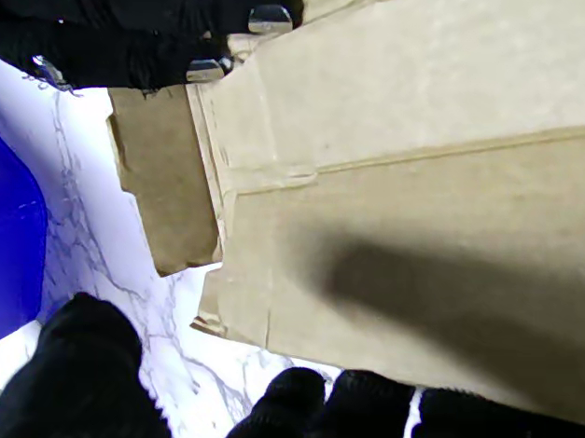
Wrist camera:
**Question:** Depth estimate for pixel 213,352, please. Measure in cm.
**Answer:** 25.5 centimeters.

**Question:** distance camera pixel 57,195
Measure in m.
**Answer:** 0.299 meters.

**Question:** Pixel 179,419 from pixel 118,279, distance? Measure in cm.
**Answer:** 9.3 centimeters.

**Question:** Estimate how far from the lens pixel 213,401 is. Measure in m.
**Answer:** 0.272 meters.

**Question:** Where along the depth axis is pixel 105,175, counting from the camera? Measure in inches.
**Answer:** 10.2 inches.

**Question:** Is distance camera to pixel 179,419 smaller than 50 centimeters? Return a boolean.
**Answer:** True

